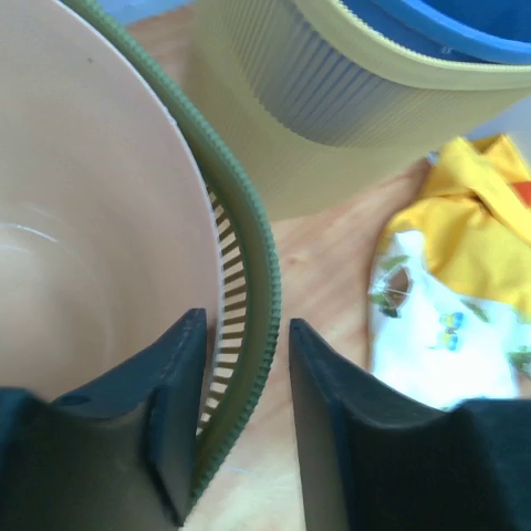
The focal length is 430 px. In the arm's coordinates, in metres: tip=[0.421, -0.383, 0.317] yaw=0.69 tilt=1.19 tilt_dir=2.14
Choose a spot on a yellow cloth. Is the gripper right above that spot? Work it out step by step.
Yellow cloth: at (486, 240)
Where the gripper would land: (245, 323)
Gap right in the image: about 0.351 m
Gap up in the image: about 0.159 m
Image right, in the arm's axes = (cos(yaw), sin(yaw)) = (cos(0.69), sin(0.69)) = (0.771, 0.637)
Image up, in the arm's axes = (-sin(yaw), cos(yaw)) = (-0.637, 0.771)
Move = gap right * image right + gap up * image up = 0.351 * (0.771, 0.637) + 0.159 * (-0.637, 0.771) = (0.169, 0.346) m
Goal = tip + move = (0.421, -0.383) + (0.169, 0.346) = (0.590, -0.037) m
Distance to move = sqrt(0.169^2 + 0.346^2) = 0.385 m
Lined up (within 0.02 m)? 0.385 >= 0.02, so no
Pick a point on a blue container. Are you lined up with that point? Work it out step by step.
Blue container: at (500, 21)
Where the gripper would land: (245, 323)
Gap right in the image: about 0.219 m
Gap up in the image: about 0.264 m
Image right, in the arm's axes = (cos(yaw), sin(yaw)) = (cos(0.69), sin(0.69)) = (0.771, 0.637)
Image up, in the arm's axes = (-sin(yaw), cos(yaw)) = (-0.637, 0.771)
Move = gap right * image right + gap up * image up = 0.219 * (0.771, 0.637) + 0.264 * (-0.637, 0.771) = (0.001, 0.343) m
Goal = tip + move = (0.421, -0.383) + (0.001, 0.343) = (0.422, -0.040) m
Distance to move = sqrt(0.001^2 + 0.343^2) = 0.343 m
Lined up (within 0.02 m)? 0.343 >= 0.02, so no
